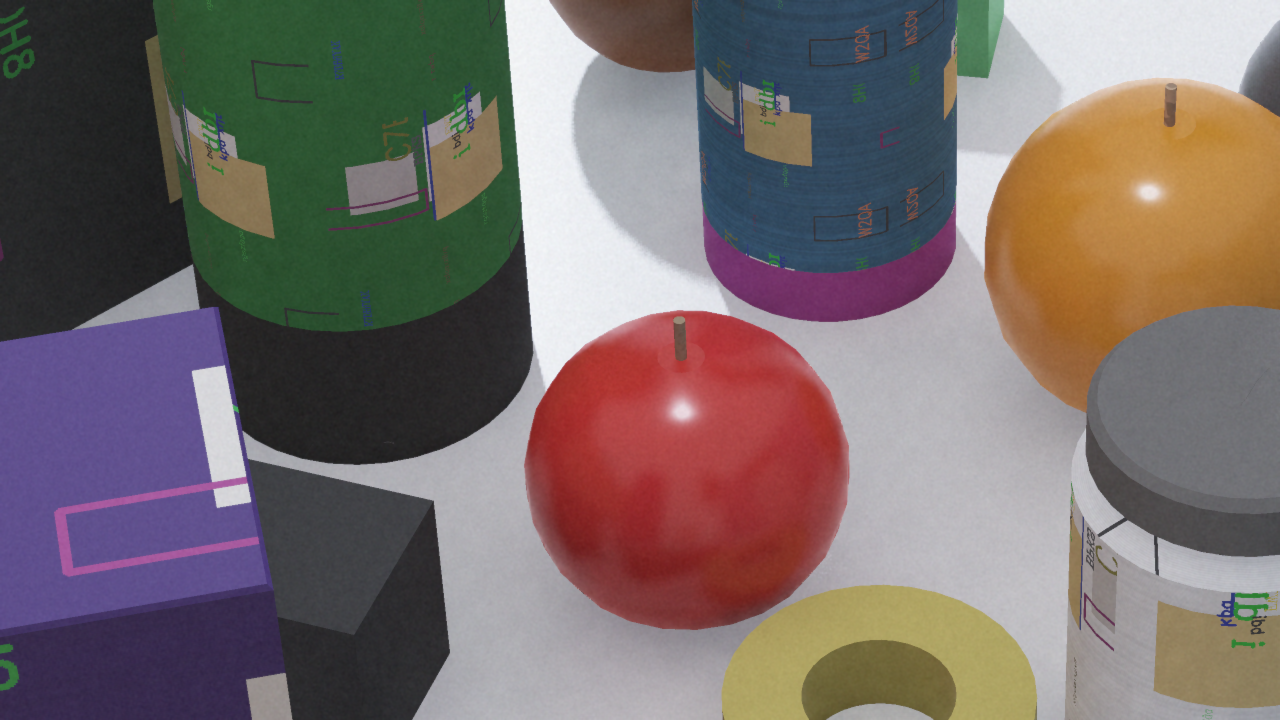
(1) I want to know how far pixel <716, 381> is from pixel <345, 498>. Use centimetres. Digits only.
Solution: 8.2
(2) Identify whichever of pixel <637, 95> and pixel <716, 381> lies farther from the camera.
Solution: pixel <637, 95>
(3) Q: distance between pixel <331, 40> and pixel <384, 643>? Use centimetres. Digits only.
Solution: 12.6
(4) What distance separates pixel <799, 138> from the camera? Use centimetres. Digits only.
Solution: 95.3
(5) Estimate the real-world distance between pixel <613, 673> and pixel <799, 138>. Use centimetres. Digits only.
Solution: 13.4
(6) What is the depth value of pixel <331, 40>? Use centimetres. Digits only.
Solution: 88.0
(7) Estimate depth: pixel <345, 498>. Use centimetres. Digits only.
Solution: 88.3
